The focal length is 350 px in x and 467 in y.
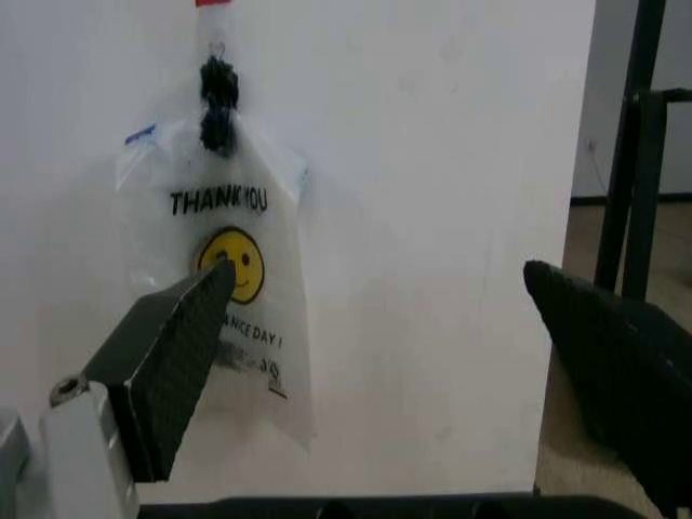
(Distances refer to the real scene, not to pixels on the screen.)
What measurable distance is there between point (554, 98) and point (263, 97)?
42.0cm

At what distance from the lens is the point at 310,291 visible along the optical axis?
558mm

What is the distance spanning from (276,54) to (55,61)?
310mm

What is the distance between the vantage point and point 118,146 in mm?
511

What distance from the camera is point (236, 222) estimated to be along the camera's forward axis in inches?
20.47

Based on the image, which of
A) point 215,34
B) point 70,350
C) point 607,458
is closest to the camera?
point 215,34

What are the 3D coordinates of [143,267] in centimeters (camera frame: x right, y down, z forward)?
(-27.1, 0.6, 47.6)

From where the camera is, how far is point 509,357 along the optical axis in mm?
588

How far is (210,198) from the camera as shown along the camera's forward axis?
1.638 feet

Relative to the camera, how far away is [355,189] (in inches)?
20.71

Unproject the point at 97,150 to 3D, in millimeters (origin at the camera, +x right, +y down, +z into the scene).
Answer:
(-360, -122, 513)

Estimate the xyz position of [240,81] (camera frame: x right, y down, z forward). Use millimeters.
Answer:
(-143, -190, 493)

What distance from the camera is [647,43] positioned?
916 mm

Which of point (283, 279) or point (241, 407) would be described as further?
point (241, 407)

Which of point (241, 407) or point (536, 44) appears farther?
point (241, 407)

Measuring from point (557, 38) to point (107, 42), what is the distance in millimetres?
628

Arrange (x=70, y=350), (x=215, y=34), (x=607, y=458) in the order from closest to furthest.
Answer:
(x=215, y=34)
(x=70, y=350)
(x=607, y=458)

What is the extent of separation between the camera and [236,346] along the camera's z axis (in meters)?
0.56

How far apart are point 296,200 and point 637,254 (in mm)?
870

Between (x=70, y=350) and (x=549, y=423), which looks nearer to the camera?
(x=70, y=350)

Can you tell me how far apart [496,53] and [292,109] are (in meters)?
0.29

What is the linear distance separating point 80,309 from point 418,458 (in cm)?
60.7

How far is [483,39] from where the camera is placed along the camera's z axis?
48.4 cm
